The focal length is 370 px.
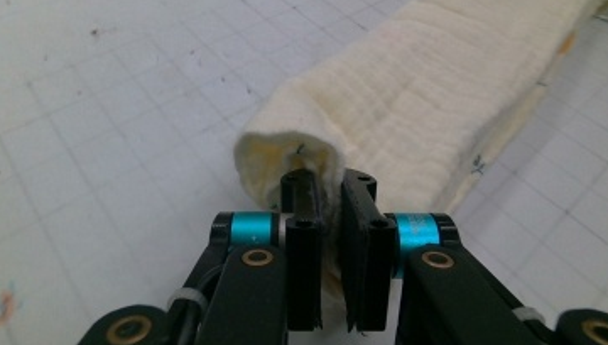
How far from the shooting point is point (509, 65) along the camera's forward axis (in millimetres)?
181

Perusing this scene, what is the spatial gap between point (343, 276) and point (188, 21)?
165mm

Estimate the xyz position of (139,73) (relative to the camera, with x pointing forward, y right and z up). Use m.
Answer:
(0.169, -0.077, 0.046)

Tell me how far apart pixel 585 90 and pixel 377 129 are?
0.13 m

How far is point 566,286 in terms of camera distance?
0.13 m

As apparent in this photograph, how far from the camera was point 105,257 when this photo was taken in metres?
0.12

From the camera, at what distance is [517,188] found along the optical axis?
0.15 meters

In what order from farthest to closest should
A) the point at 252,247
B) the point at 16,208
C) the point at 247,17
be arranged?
the point at 247,17, the point at 16,208, the point at 252,247

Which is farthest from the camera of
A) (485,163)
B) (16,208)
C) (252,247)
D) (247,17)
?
(247,17)

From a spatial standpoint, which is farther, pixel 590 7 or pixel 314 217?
pixel 590 7

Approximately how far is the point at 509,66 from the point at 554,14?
0.05 metres

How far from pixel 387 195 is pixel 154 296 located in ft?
0.27

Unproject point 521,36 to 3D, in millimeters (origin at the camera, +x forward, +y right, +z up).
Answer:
(194, 112, 70)

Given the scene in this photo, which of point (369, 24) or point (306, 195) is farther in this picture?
point (369, 24)

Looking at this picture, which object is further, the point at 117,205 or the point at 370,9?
the point at 370,9

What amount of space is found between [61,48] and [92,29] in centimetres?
1.9

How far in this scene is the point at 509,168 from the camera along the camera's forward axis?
0.517 feet

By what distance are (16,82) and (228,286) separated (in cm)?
16.4

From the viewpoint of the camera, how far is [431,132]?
0.485ft

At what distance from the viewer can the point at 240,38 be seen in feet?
0.63

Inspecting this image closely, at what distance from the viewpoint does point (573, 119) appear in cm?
17.9

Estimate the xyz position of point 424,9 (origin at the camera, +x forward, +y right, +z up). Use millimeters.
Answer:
(195, 62, 85)

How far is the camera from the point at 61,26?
184mm
